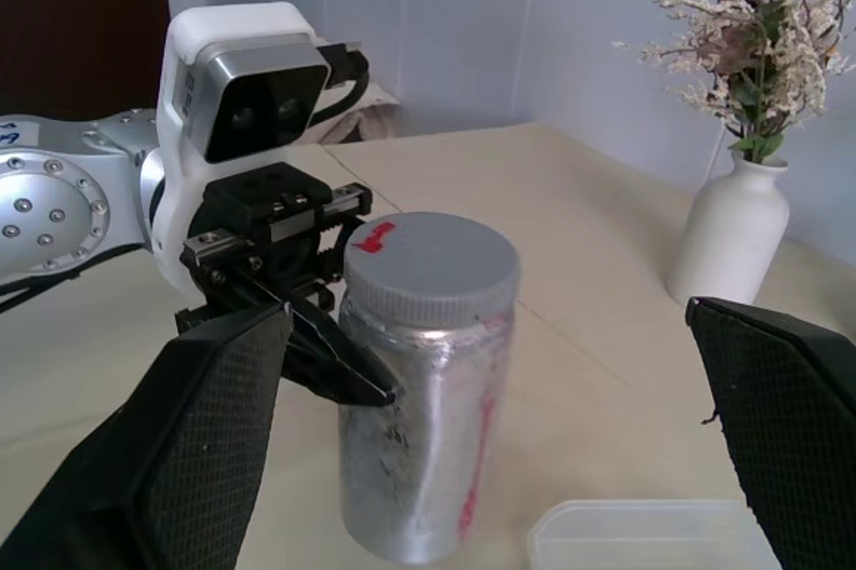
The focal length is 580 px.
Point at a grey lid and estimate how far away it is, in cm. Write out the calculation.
Pixel: (428, 270)
Opposite edges: (345, 270), (520, 270)
Size in pixels = 520 − 345 = 175 px
Physical size ≈ 5.7 cm
Depth = focal length × physical size / size in pixels = 580 × 5.7 / 175 = 18.9 cm
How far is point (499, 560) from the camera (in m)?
0.298
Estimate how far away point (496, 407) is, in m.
0.217
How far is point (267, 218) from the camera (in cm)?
20.5
